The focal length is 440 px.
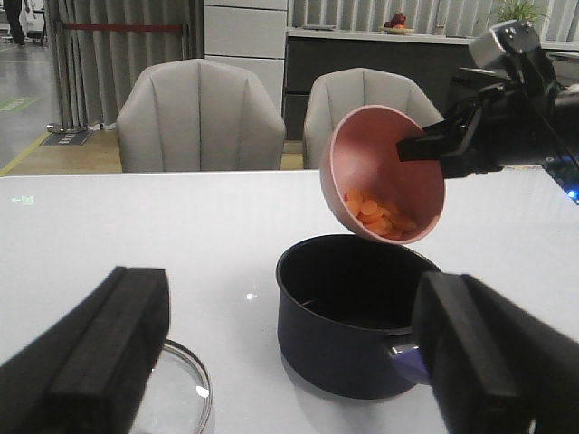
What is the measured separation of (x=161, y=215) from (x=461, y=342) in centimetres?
69.4

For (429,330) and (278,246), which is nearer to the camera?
(429,330)

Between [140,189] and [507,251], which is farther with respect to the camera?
[140,189]

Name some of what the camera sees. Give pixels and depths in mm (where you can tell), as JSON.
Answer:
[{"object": "glass lid", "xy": [182, 398]}, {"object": "pot", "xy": [348, 316], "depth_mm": 511}]

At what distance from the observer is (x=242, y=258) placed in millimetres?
626

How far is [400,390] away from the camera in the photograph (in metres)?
0.407

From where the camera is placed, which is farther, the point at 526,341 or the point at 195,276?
the point at 195,276

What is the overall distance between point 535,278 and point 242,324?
0.411m

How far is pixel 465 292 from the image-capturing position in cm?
9.7

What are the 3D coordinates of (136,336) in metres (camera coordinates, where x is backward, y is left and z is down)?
(-0.085, 0.029, 0.027)

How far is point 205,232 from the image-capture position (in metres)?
0.687

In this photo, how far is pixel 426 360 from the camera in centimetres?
10.0

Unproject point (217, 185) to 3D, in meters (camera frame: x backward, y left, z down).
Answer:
(-0.866, 0.142, -0.022)

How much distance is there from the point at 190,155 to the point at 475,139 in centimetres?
111.7

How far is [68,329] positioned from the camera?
0.269 feet

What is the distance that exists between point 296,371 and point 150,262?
0.272m

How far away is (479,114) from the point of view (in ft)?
1.252

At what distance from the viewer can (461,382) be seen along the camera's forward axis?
0.270 feet
